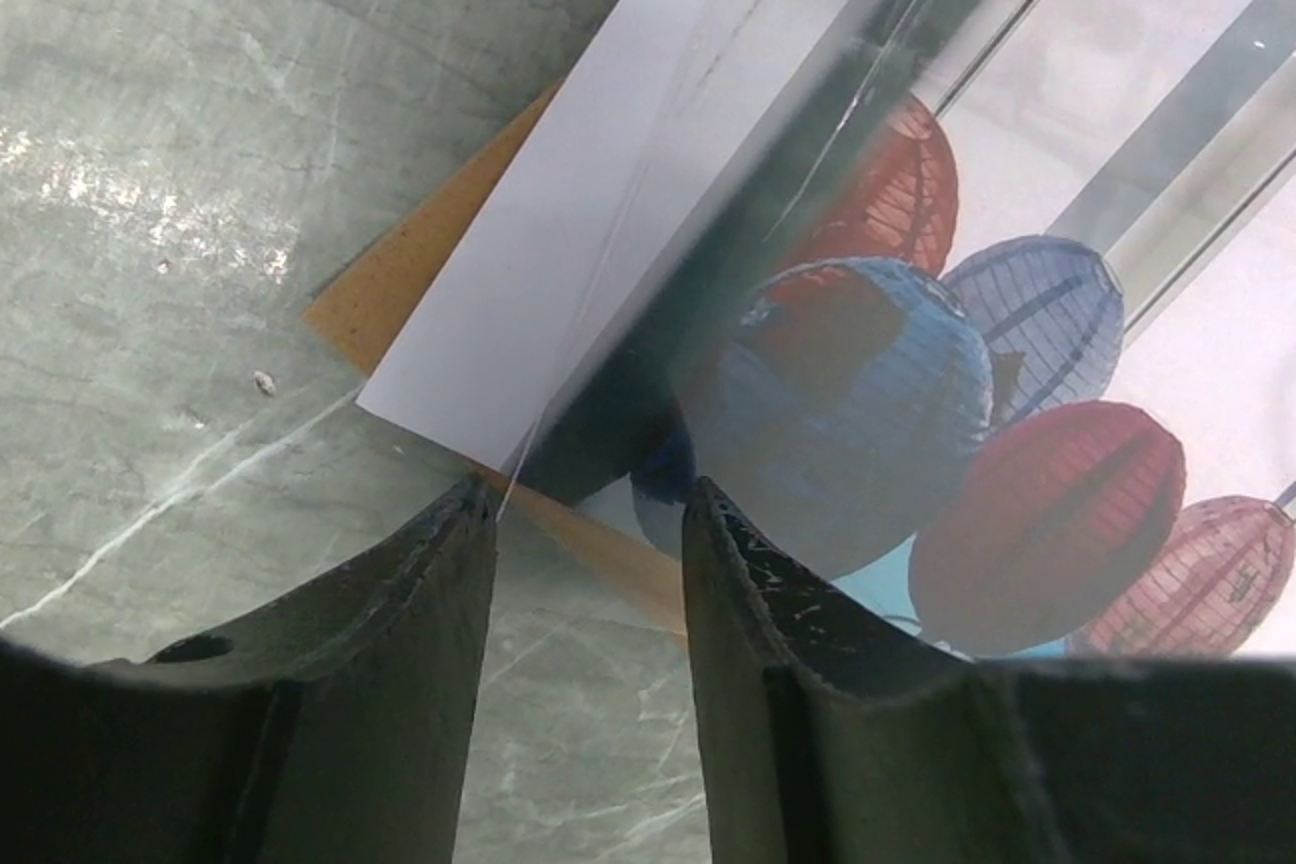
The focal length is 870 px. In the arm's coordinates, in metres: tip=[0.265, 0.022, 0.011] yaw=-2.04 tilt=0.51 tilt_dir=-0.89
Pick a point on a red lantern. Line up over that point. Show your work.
Red lantern: at (1047, 539)
Going straight down, the gripper lands at: (585, 483)
Offset right in the picture ≈ 0.098 m
Offset up in the picture ≈ -0.025 m
Picture right, in the arm's axes = (cos(yaw), sin(yaw)) = (cos(-2.04), sin(-2.04)) = (-0.452, -0.892)
Picture up, in the arm's axes = (-sin(yaw), cos(yaw)) = (0.892, -0.452)
Move = offset right * picture right + offset up * picture up = 0.098 * (-0.452, -0.892) + (-0.025) * (0.892, -0.452) = (-0.067, -0.076) m
Goal = tip + move = (0.265, 0.022) + (-0.067, -0.076) = (0.198, -0.054) m
Distance to move = sqrt((-0.067)^2 + (-0.076)^2) = 0.101 m
Lined up already (within 0.02 m)? 0.101 >= 0.02, so no
